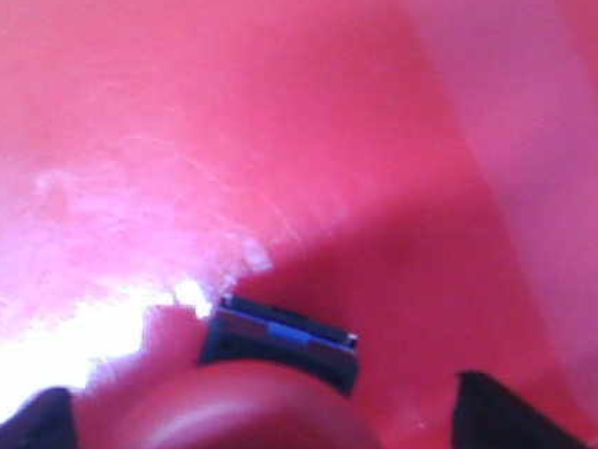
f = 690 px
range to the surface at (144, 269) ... 15.7 centimeters
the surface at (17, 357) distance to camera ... 15.6 centimeters
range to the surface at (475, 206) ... 15.9 centimeters
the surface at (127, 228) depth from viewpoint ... 15.7 centimeters
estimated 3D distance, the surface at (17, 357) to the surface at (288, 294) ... 6.5 centimeters
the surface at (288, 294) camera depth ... 15.8 centimeters
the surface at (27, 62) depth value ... 15.7 centimeters
